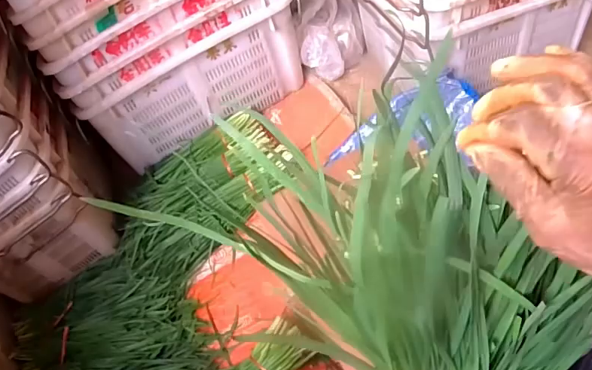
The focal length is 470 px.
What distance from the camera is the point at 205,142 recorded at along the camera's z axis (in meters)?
1.233

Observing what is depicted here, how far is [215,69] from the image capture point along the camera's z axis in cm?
115.5

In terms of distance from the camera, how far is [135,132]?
3.771 feet

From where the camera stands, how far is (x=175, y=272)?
3.537 ft

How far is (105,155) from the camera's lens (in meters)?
1.156

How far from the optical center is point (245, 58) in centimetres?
118.0

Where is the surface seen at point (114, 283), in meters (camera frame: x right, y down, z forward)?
(-0.458, 0.245, 1.073)

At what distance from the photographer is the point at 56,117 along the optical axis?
97.5cm

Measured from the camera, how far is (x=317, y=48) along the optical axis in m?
1.260

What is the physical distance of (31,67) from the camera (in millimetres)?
926

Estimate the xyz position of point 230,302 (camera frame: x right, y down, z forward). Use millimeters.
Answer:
(-160, 271, 1054)
